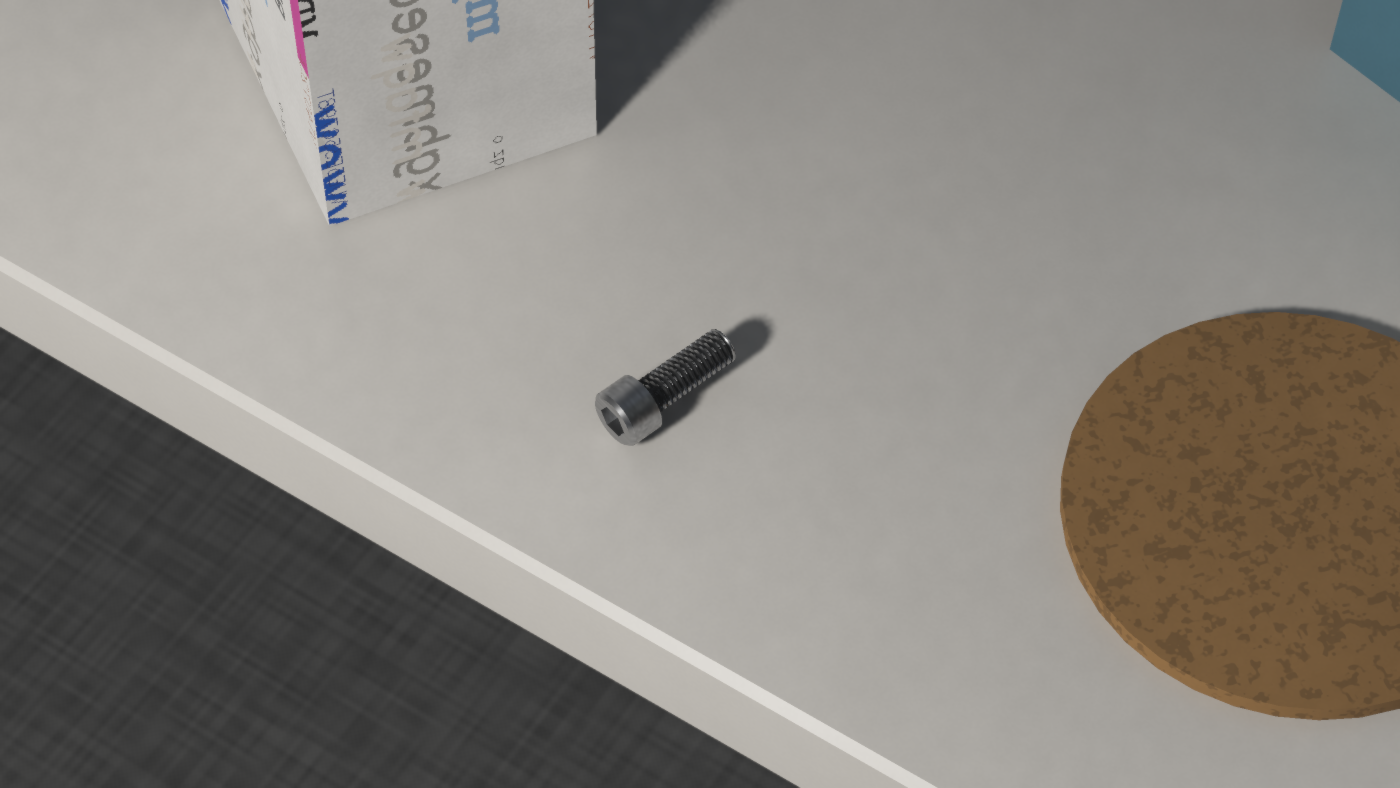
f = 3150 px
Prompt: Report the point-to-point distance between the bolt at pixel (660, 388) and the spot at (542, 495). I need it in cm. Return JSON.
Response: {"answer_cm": 3.1}

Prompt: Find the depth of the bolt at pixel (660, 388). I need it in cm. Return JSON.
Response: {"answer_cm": 61.6}

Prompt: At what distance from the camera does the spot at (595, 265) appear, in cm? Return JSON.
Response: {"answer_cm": 64.5}

